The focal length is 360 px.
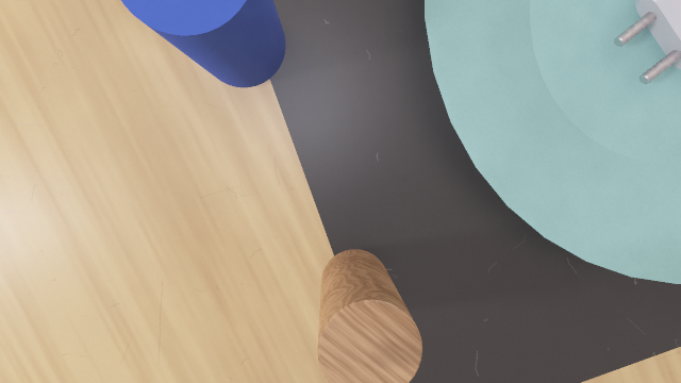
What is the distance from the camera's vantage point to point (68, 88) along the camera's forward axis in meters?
0.150

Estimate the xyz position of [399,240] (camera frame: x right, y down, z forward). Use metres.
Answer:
(0.027, 0.022, 0.160)

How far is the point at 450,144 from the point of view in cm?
15.7

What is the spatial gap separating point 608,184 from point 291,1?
0.155 m

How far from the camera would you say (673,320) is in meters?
0.168

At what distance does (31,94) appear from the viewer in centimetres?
15.0

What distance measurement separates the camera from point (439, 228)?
0.526 ft

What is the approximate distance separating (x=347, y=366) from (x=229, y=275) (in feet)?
0.257

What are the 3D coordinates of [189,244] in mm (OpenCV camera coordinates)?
(-67, 23, 157)

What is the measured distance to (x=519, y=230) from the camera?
6.36 inches

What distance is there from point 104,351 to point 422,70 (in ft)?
0.618

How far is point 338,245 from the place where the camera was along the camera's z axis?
0.159m

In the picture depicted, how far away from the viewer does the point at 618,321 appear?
0.548ft

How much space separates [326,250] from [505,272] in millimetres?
83
